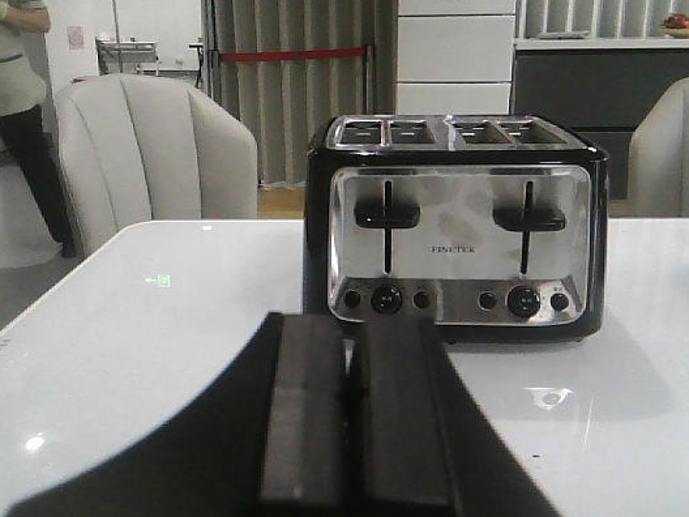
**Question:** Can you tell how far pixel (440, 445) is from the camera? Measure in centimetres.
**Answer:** The distance from the camera to pixel (440, 445) is 8.2 cm.

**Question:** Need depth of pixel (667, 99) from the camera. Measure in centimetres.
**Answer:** The z-distance from the camera to pixel (667, 99) is 164.3 cm.

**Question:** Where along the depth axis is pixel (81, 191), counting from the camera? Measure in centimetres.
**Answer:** The z-distance from the camera to pixel (81, 191) is 144.9 cm.

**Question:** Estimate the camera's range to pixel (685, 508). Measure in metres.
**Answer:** The distance from the camera to pixel (685, 508) is 0.385 m.

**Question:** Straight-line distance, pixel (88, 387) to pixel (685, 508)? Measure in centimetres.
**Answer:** Pixel (685, 508) lies at a distance from pixel (88, 387) of about 42.6 cm.

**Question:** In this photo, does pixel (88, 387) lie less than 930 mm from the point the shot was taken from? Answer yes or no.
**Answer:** yes

